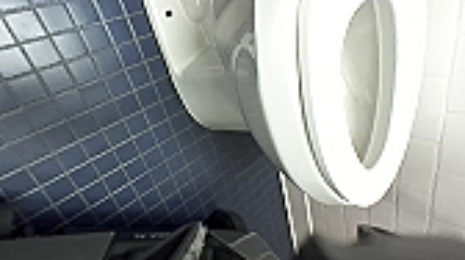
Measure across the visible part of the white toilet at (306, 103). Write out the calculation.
Real size: about 51.0 cm
Edge pixels: (186, 103), (413, 103)
Size in pixels = 413 - 186 = 227 px
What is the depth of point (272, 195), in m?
1.03
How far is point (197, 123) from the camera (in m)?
0.73
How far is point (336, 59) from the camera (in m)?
0.31
